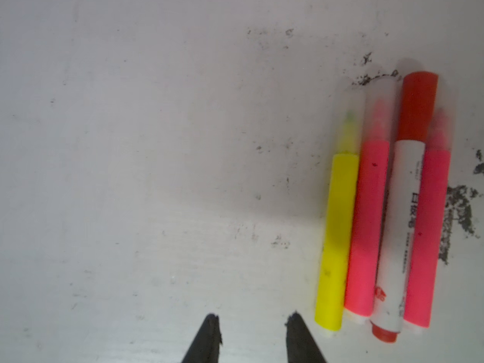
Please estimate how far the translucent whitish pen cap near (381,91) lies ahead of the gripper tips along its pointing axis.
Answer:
93 millimeters
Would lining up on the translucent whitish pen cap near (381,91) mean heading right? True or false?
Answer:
True
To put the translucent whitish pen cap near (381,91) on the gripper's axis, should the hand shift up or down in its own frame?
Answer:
Up
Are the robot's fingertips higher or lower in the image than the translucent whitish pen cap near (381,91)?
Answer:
Lower
